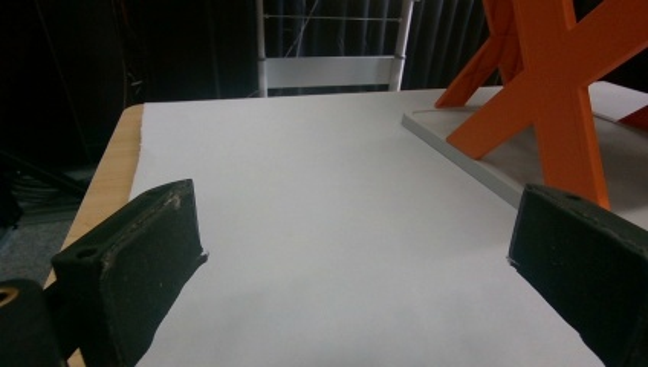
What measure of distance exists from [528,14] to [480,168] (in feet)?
0.35

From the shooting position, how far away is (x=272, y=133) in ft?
1.05

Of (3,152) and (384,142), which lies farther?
(3,152)

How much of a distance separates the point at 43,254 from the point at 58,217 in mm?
188

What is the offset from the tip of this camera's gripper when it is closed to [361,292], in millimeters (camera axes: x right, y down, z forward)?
(9, 46, 49)

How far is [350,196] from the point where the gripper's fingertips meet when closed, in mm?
121

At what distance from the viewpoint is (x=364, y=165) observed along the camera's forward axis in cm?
27.3

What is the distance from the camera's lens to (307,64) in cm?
165.1

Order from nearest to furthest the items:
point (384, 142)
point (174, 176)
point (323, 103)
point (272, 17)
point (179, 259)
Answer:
point (179, 259) → point (174, 176) → point (384, 142) → point (323, 103) → point (272, 17)

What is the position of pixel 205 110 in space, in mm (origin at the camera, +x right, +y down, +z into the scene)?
(-129, -79, 360)

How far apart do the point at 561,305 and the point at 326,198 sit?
0.537 ft

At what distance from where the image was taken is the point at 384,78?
183.4cm

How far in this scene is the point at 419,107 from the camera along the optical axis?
408mm

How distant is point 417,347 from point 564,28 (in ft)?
0.62

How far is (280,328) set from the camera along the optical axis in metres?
0.14

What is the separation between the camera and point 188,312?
14.9 cm

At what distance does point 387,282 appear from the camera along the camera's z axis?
0.555 feet

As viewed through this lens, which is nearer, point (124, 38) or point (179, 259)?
point (179, 259)

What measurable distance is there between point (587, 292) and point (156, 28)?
183.5 cm

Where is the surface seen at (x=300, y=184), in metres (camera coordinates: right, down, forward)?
(-0.018, 0.000, 0.245)

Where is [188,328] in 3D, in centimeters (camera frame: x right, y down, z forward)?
(-5.8, 6.2, 14.2)

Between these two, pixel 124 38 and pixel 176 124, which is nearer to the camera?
pixel 176 124

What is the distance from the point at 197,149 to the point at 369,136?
0.518 feet

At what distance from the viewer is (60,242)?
41.74 inches

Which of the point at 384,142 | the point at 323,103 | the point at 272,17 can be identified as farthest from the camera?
the point at 272,17

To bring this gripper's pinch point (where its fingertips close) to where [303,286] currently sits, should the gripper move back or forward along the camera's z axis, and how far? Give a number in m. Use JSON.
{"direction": "forward", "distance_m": 0.051}

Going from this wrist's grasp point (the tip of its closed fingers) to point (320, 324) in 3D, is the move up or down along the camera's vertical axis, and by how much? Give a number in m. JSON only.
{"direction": "down", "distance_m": 0.055}
